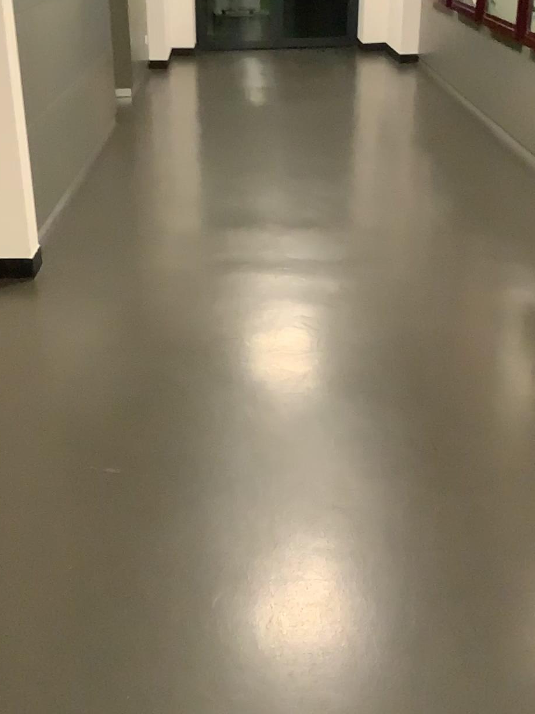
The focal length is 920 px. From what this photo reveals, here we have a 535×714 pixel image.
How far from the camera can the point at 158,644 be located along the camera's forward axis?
2053 mm

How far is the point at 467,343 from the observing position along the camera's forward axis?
11.2 feet

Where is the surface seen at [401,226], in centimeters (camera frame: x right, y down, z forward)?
(67, -65, 458)

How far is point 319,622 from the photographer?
6.96 feet

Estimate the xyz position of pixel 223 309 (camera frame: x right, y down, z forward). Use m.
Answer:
(-0.18, -0.19, 3.69)

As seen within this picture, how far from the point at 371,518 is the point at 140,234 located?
243 cm

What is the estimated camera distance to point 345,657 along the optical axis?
2025mm

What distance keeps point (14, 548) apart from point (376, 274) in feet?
7.15

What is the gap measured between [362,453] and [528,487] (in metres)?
0.46

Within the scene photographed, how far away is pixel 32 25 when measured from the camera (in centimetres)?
424

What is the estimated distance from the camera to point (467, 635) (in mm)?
2089

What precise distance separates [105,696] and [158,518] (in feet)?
2.01

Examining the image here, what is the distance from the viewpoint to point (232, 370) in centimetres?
323

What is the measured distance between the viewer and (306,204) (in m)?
4.92

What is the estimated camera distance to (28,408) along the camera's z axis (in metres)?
2.98

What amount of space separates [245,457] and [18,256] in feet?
5.95

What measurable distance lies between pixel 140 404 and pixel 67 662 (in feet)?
3.70

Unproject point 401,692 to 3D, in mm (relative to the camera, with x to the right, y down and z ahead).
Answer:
(269, 672, 1942)
